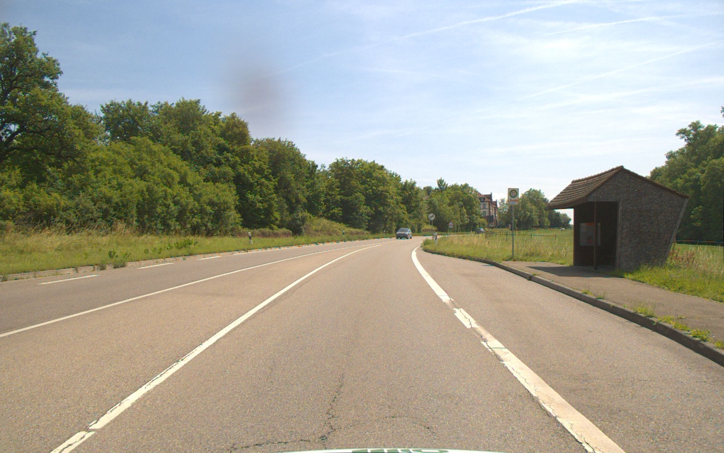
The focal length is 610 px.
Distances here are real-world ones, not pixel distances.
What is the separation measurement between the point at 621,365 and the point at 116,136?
5024 cm

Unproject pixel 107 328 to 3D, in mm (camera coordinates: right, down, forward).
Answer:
(-3955, 1526, 9255)

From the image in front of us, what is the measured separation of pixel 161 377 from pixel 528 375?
152 inches

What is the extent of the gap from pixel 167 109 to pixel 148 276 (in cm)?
4536

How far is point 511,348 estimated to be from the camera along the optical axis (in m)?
7.97

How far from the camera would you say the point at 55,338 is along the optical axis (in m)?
8.51

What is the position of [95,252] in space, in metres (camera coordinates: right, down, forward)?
(-11.56, 1.20, 25.88)

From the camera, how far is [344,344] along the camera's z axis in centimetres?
811

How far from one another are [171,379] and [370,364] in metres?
2.18

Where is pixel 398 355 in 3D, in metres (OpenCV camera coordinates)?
(0.38, 1.55, 7.49)

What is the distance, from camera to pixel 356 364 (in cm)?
706

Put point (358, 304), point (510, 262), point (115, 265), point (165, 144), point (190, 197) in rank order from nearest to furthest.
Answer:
point (358, 304) < point (115, 265) < point (510, 262) < point (190, 197) < point (165, 144)

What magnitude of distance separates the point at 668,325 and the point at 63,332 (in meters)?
8.88

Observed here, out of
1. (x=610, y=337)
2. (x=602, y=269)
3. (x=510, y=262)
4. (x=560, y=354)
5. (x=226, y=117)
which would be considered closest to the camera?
(x=560, y=354)

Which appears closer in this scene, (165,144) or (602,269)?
(602,269)

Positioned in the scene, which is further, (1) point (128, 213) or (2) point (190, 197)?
(2) point (190, 197)

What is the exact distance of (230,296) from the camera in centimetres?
1376

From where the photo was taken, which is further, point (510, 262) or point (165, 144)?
point (165, 144)

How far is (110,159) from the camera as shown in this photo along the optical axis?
4011 cm

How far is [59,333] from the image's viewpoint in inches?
344

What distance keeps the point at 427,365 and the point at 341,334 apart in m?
2.17

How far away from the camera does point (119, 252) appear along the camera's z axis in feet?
86.9

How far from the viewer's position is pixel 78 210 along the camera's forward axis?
33.6m
